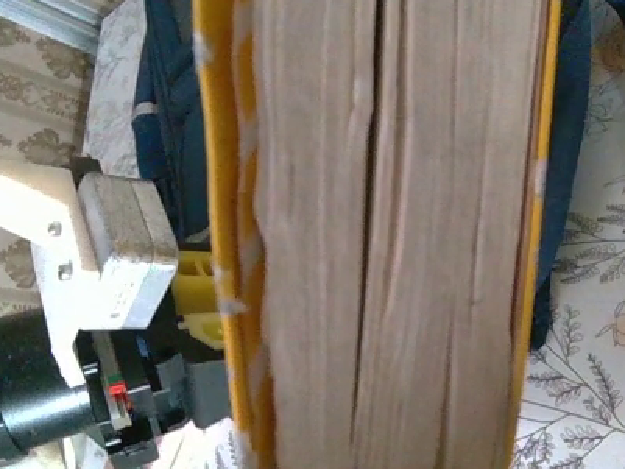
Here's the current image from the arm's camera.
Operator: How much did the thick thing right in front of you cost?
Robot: I can't tell from the photo.
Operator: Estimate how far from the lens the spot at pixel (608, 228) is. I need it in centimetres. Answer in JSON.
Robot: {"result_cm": 25.4}
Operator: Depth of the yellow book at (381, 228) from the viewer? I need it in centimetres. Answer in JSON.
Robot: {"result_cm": 4.9}
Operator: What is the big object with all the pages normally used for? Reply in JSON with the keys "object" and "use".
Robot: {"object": "book", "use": "reading"}
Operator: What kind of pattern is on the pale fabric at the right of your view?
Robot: Leafy sprigs
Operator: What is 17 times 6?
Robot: 102
